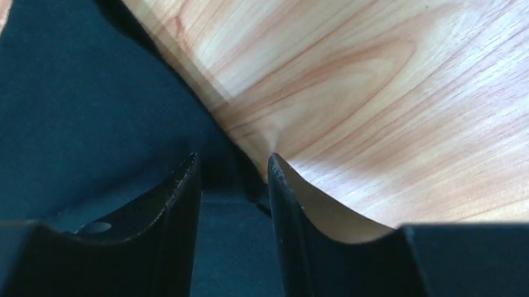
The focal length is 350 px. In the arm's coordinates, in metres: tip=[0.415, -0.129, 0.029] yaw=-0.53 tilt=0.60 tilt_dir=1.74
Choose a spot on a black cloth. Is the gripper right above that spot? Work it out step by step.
Black cloth: pixel (80, 119)
Where the gripper would land: (243, 154)
Gap right in the picture ≈ -0.093 m
Gap up in the picture ≈ 0.001 m
Picture right, in the arm's axes = (cos(yaw), sin(yaw)) = (cos(-0.53), sin(-0.53)) = (0.863, -0.506)
Picture up, in the arm's axes = (-sin(yaw), cos(yaw)) = (0.506, 0.863)
Move = gap right × picture right + gap up × picture up = -0.093 × (0.863, -0.506) + 0.001 × (0.506, 0.863) = (-0.080, 0.048) m
New position = tip + move = (0.415, -0.129) + (-0.080, 0.048) = (0.335, -0.081) m
Length of the move = √((-0.080)² + 0.048²) = 0.093 m
Lined up (within 0.02 m)? 0.093 ≥ 0.02, so no
